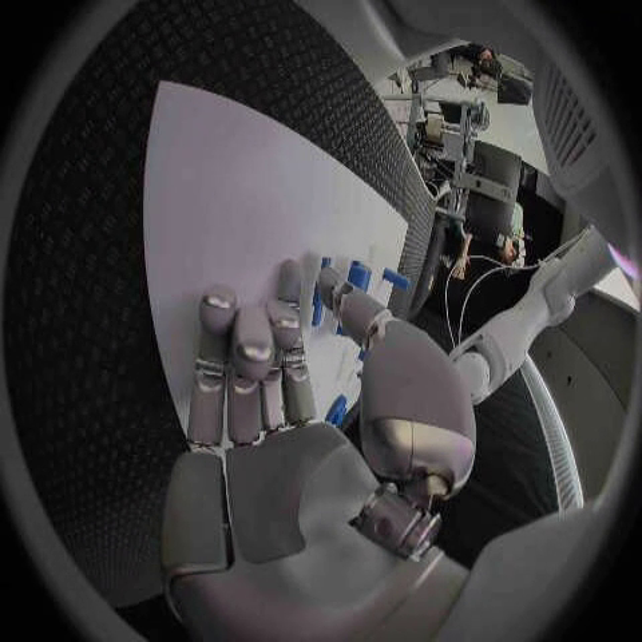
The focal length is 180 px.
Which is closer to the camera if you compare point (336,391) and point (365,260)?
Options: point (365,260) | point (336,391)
point (365,260)
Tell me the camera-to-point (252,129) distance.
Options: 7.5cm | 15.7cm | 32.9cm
7.5cm
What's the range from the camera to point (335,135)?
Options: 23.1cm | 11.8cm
11.8cm
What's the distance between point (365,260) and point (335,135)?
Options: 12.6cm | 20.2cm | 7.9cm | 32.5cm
12.6cm
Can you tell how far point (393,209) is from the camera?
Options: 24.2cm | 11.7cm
24.2cm
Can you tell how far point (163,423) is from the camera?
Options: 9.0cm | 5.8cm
9.0cm
